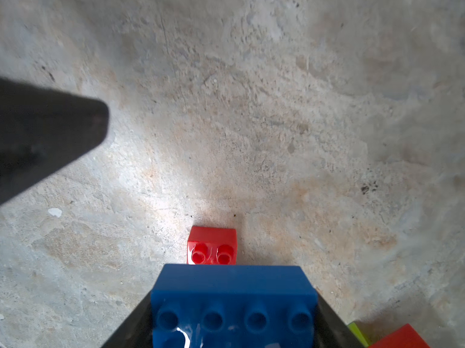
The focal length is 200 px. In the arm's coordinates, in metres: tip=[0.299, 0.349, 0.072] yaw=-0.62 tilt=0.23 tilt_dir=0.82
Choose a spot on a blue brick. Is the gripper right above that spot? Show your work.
Blue brick: at (226, 308)
Going straight down, the gripper lands at: (230, 296)
Error right in the image ≈ -0.003 m
Error up in the image ≈ 0.014 m (as if seen from straight overhead; perspective puts the point's pixel below the landing spot)
Image right, in the arm's axes = (cos(yaw), sin(yaw)) = (cos(-0.62), sin(-0.62)) = (0.814, -0.581)
Image up, in the arm's axes = (-sin(yaw), cos(yaw)) = (0.581, 0.814)
Move = error right * image right + error up * image up = -0.003 * (0.814, -0.581) + 0.014 * (0.581, 0.814) = (0.006, 0.013) m
Target = tip + move = (0.299, 0.349) + (0.006, 0.013) = (0.305, 0.362) m
Length of the move = sqrt(0.006^2 + 0.013^2) = 0.014 m
Lined up (within 0.02 m)? 0.014 < 0.02, so yes
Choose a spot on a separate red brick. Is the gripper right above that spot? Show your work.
Separate red brick: at (211, 243)
Going straight down, the gripper lands at: (230, 296)
Error right in the image ≈ -0.012 m
Error up in the image ≈ 0.003 m
Image right, in the arm's axes = (cos(yaw), sin(yaw)) = (cos(-0.62), sin(-0.62)) = (0.814, -0.581)
Image up, in the arm's axes = (-sin(yaw), cos(yaw)) = (0.581, 0.814)
Move = error right * image right + error up * image up = -0.012 * (0.814, -0.581) + 0.003 * (0.581, 0.814) = (-0.008, 0.009) m
Target = tip + move = (0.299, 0.349) + (-0.008, 0.009) = (0.291, 0.358) m
Length of the move = sqrt((-0.008)^2 + 0.009^2) = 0.012 m
Lined up (within 0.02 m)? 0.012 < 0.02, so yes
